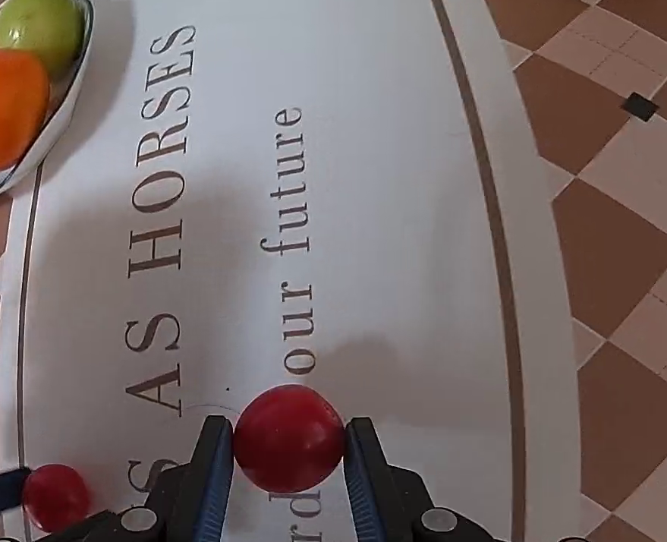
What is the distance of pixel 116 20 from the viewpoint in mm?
245

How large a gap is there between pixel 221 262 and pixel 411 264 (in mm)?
73

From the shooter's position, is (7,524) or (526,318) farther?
(7,524)

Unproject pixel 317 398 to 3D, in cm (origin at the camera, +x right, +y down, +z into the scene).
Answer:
(-0.4, 3.2, 11.4)

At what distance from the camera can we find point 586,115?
161 mm

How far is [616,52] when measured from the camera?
0.537ft

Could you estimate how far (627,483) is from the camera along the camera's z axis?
125 millimetres

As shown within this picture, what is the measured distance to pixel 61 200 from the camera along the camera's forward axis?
0.701ft

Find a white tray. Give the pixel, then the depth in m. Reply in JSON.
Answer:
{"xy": [63, 107], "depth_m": 0.195}

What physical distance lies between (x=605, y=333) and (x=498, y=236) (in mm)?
51

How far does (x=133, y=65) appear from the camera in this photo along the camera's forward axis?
0.226 m

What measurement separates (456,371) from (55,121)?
0.700 ft

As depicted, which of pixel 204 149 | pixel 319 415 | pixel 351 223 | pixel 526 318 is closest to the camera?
pixel 319 415

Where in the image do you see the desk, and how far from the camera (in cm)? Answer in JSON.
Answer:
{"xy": [366, 115], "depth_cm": 18.2}

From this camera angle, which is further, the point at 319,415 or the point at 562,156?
the point at 562,156

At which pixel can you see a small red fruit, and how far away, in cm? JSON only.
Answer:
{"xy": [288, 439], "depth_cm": 10.6}

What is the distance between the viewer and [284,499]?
0.497ft

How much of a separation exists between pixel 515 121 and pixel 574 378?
97 millimetres

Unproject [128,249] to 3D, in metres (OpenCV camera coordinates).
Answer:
(-0.090, -0.011, 0.194)

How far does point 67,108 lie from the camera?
20.1 cm
